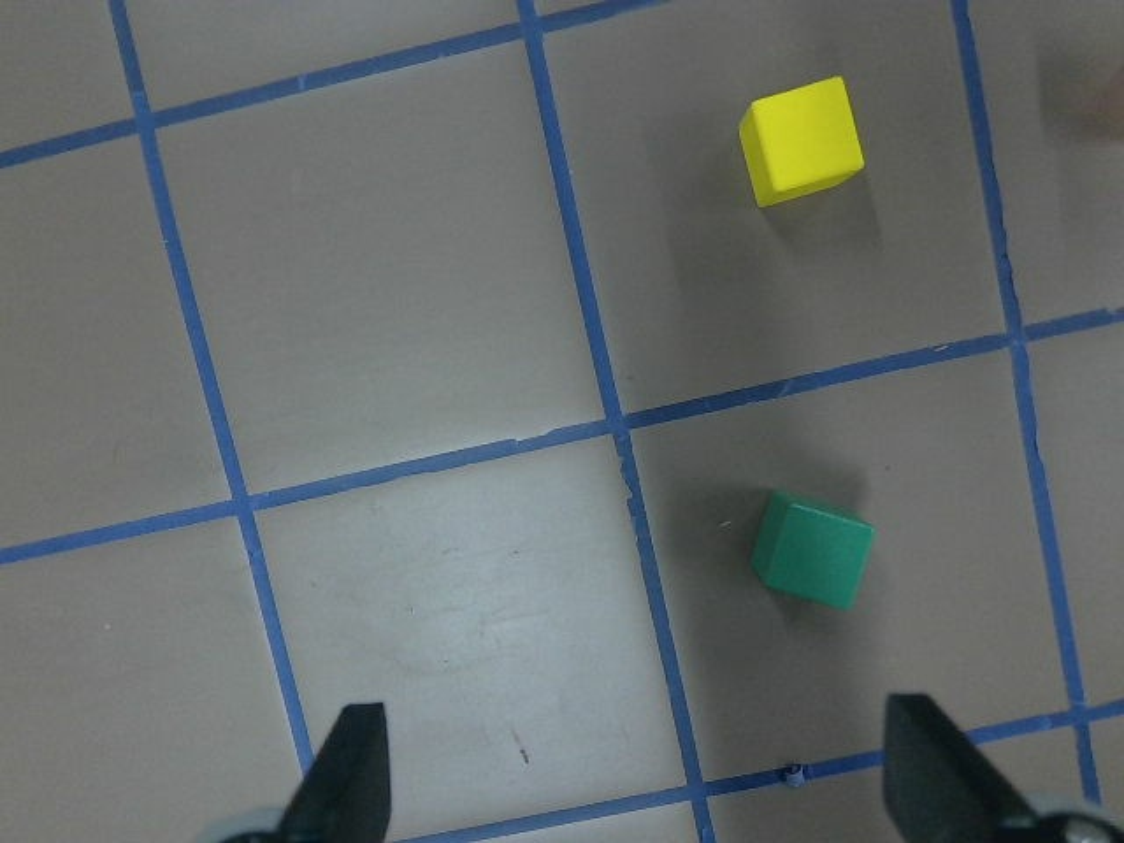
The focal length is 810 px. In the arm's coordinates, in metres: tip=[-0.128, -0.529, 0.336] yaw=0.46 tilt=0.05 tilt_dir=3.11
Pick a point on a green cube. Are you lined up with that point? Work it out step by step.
Green cube: pixel (814, 545)
Going straight down, the gripper lands at: (611, 472)
Offset right in the picture ≈ 0.112 m
Offset up in the picture ≈ -0.035 m
Picture right, in the arm's axes = (cos(yaw), sin(yaw)) = (cos(0.46), sin(0.46)) = (0.896, 0.444)
Picture up, in the arm's axes = (-sin(yaw), cos(yaw)) = (-0.444, 0.896)
Move = offset right * picture right + offset up * picture up = 0.112 * (0.896, 0.444) + (-0.035) * (-0.444, 0.896) = (0.116, 0.018) m
New position = tip + move = (-0.128, -0.529) + (0.116, 0.018) = (-0.012, -0.511) m
Distance to move = sqrt(0.116^2 + 0.018^2) = 0.117 m
Lined up (within 0.02 m)? 0.117 >= 0.02, so no
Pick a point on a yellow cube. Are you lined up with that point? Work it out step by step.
Yellow cube: pixel (798, 132)
Going straight down, the gripper lands at: (611, 472)
Offset right in the picture ≈ 0.098 m
Offset up in the picture ≈ 0.188 m
Picture right, in the arm's axes = (cos(yaw), sin(yaw)) = (cos(0.46), sin(0.46)) = (0.896, 0.444)
Picture up, in the arm's axes = (-sin(yaw), cos(yaw)) = (-0.444, 0.896)
Move = offset right * picture right + offset up * picture up = 0.098 * (0.896, 0.444) + 0.188 * (-0.444, 0.896) = (0.004, 0.212) m
New position = tip + move = (-0.128, -0.529) + (0.004, 0.212) = (-0.124, -0.317) m
Distance to move = sqrt(0.004^2 + 0.212^2) = 0.212 m
Lined up (within 0.02 m)? 0.212 >= 0.02, so no
